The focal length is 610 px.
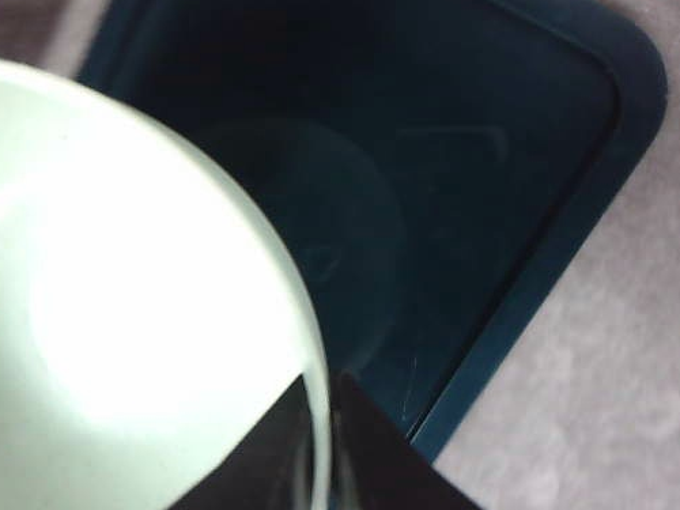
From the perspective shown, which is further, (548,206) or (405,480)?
(548,206)

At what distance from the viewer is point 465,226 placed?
0.18 metres

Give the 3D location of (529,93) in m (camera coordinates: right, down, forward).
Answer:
(0.054, -0.046, 0.176)

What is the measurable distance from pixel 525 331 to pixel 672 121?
0.237 feet

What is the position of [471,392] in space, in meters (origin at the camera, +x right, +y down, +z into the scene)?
(0.040, 0.042, 0.190)

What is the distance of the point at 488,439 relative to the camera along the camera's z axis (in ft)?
0.65

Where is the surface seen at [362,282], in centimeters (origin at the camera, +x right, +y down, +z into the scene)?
(0.7, 0.9, 19.3)

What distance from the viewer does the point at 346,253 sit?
192 millimetres

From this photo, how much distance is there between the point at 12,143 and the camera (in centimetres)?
13.3

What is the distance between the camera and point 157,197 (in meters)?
0.14

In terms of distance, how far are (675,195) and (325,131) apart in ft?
0.33

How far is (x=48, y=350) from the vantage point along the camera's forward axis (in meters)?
0.16

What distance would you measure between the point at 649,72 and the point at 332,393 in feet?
0.41

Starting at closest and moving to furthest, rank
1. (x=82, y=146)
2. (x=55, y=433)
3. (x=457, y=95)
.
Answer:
(x=82, y=146) → (x=55, y=433) → (x=457, y=95)

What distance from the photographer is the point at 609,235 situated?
18.3 centimetres

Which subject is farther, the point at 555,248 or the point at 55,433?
the point at 555,248

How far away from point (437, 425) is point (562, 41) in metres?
0.12

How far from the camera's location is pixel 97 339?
0.16 meters

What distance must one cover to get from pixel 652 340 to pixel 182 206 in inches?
5.54

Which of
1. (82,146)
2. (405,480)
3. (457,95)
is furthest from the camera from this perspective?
(457,95)

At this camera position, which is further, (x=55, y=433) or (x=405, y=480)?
(x=55, y=433)

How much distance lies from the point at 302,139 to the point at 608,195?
90 mm

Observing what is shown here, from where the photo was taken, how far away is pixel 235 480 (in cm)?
8.3
